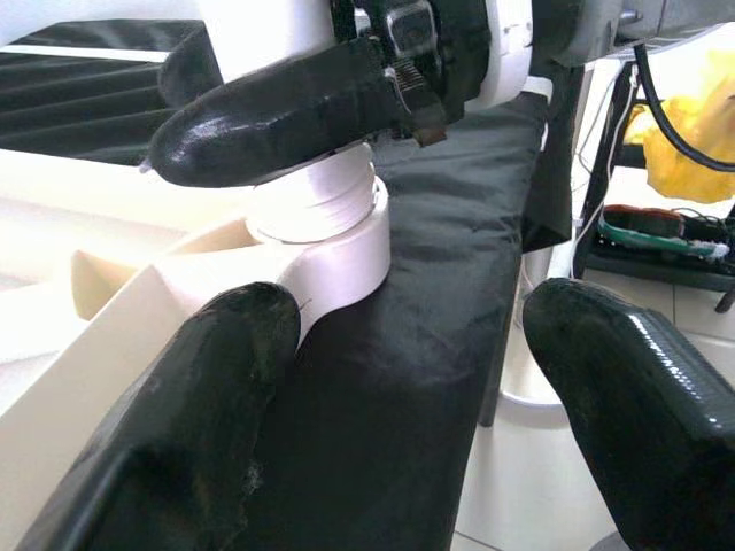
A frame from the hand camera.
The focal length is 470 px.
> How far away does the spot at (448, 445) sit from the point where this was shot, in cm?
15.2 cm
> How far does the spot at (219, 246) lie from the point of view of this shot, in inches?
6.9 in
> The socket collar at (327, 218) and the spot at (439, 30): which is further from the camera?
the socket collar at (327, 218)
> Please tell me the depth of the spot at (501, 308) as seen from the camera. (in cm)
19.2 cm
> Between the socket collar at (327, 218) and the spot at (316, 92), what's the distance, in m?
0.063 m
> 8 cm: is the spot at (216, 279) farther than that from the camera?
yep
